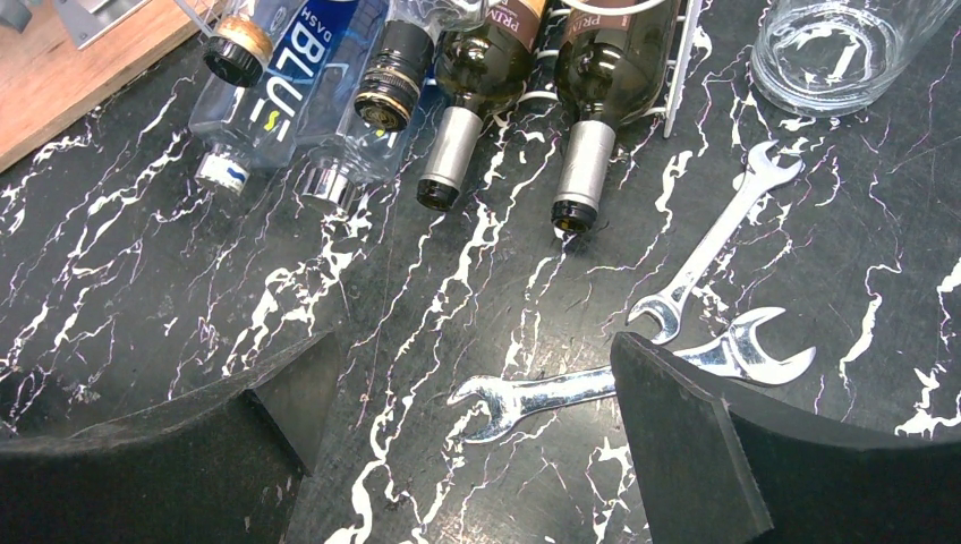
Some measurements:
**Suppose the image is mirrored so that its left and right trade places. Is the wrench at (662, 305) then on the left or right side?**
Left

**Suppose I flip the picture like a mirror. Where does the ribbed black cap at (235, 67) land relative to the bottle at (615, 50): left or right?**
Right

**To switch this shot from landscape to portrait, suppose you rotate it a quarter turn to the left, counterclockwise. Would the ribbed black cap at (235, 67) then sit above or below the bottle at (615, 50)?**
Below

